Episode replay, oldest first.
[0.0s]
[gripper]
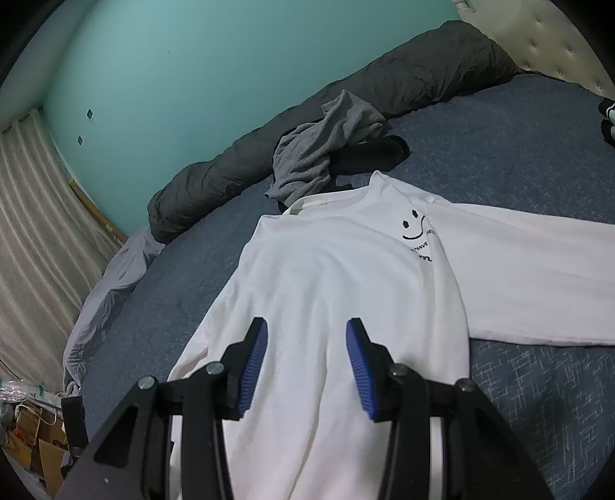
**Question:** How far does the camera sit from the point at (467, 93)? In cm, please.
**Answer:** 49.2 cm.

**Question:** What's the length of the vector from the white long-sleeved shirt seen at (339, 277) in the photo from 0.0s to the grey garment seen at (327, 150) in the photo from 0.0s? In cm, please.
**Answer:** 37.7 cm.

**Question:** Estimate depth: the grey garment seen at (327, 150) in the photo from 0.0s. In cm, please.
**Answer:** 51.6 cm.

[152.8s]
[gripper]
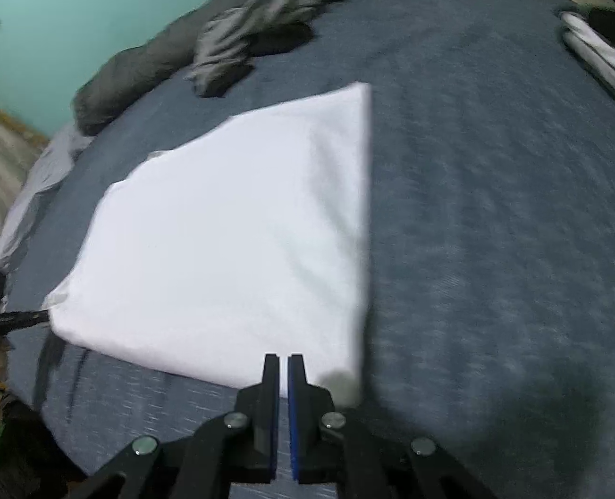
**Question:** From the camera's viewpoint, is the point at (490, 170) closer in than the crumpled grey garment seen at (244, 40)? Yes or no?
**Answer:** Yes.

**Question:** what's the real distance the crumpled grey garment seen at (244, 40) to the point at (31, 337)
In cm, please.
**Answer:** 85.3 cm.

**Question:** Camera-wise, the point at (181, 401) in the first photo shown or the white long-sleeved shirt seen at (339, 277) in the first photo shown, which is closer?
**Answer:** The point at (181, 401) in the first photo shown.

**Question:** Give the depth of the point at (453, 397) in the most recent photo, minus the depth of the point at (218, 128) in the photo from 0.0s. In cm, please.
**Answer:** -89.2 cm.

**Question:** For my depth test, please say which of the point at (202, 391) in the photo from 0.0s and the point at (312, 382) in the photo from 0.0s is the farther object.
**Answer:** The point at (312, 382) in the photo from 0.0s.

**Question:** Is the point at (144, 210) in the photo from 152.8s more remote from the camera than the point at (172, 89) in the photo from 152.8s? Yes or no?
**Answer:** No.

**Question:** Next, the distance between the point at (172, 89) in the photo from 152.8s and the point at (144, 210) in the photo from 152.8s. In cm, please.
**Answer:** 63.0 cm.

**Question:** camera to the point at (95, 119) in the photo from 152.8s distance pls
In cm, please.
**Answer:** 94.5 cm.

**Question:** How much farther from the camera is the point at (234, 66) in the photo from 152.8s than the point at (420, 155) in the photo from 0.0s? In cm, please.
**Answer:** 14.5 cm.

